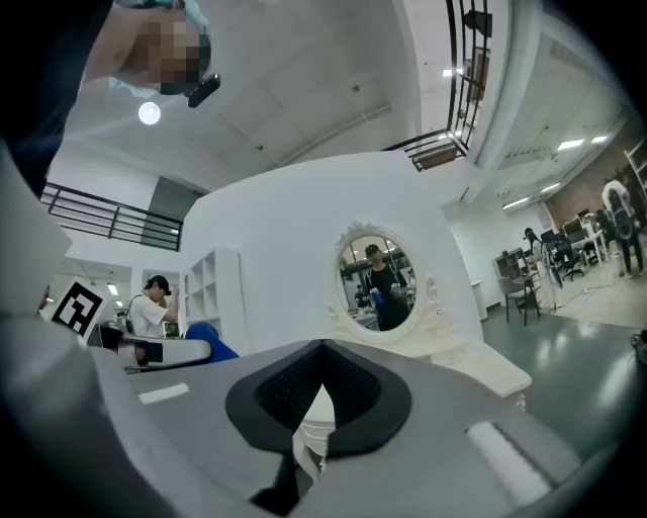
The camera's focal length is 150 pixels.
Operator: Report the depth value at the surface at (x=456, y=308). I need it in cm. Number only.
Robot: 62.4
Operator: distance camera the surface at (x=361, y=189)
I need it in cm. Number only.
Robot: 97.4
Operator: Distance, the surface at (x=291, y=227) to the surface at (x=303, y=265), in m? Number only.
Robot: 0.342
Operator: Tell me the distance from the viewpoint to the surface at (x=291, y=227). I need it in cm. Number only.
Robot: 118.5
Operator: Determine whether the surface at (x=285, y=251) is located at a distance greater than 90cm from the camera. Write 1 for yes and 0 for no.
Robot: 1
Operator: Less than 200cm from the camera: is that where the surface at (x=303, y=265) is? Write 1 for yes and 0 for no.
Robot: 1
